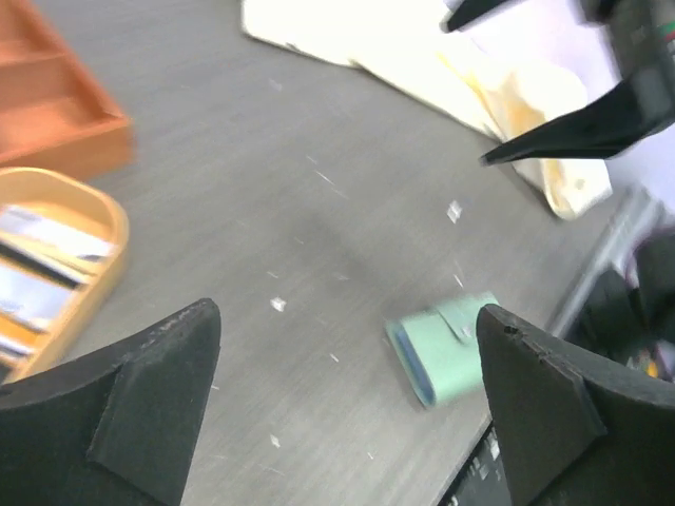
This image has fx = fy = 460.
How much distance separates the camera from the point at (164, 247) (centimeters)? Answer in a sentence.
The point at (164, 247) is at a depth of 36.9 cm.
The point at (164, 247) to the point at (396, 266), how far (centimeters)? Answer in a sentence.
distance from the point at (164, 247) to the point at (396, 266) is roughly 20.3 cm
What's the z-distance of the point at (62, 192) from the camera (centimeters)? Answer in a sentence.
Measured from the camera, the point at (62, 192) is 32.8 cm away.
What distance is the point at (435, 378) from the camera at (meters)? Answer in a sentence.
The estimated depth of the point at (435, 378) from the camera is 0.353 m.
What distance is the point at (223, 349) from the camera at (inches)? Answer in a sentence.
From the lens, the point at (223, 349) is about 13.4 in away.
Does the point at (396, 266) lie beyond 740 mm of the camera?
nope
